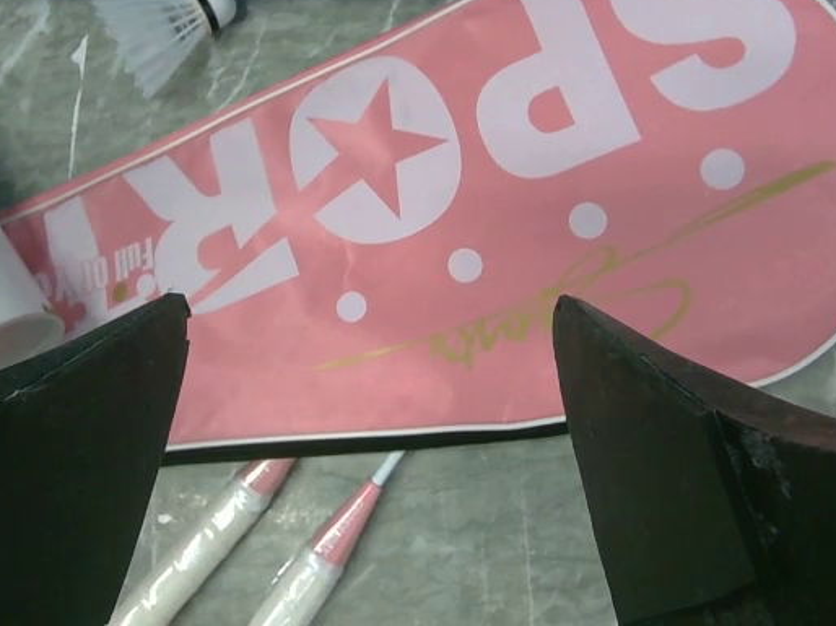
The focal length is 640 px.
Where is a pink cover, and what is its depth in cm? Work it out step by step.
Pixel: (643, 129)
Opposite edges: (388, 34), (560, 417)
Span in pixels = √((560 − 388)² + (417 − 34)²) = 420 px
True span ≈ 22.1 cm
Depth = focal length × true span ÷ span in pixels = 640 × 22.1 ÷ 420 = 33.7 cm
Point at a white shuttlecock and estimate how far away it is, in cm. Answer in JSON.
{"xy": [155, 31], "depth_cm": 40.8}
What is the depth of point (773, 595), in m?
0.067
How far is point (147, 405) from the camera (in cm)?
12.6
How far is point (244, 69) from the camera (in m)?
0.402
